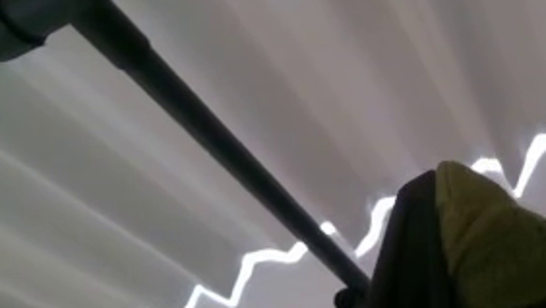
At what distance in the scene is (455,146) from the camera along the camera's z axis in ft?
4.415

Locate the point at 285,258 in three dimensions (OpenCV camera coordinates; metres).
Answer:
(0.038, 0.269, 1.607)

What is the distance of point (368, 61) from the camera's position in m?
1.177

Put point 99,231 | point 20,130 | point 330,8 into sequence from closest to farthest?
1. point 330,8
2. point 20,130
3. point 99,231

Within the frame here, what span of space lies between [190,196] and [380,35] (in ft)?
1.913

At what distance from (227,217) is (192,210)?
82mm

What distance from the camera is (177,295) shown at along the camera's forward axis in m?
1.674

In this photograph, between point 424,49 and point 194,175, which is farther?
point 194,175

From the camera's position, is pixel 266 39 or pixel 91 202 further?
pixel 91 202

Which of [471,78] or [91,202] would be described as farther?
[91,202]

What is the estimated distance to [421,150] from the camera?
135.3cm

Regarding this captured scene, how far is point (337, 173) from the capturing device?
55.01 inches

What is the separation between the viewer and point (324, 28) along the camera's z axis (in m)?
1.124

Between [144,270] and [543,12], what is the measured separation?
1.091 meters

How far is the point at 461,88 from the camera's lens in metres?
1.211

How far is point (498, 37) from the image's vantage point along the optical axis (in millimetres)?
1152

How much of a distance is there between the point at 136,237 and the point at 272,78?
535 mm

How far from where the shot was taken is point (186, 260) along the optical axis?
1572 mm

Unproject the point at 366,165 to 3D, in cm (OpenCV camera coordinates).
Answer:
(21.5, 2.6, 139.6)

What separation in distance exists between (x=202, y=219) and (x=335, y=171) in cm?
35.2

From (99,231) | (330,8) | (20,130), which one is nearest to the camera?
(330,8)

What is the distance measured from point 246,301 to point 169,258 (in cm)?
22.7

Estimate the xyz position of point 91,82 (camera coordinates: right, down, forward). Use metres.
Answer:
(-0.312, -0.124, 1.205)
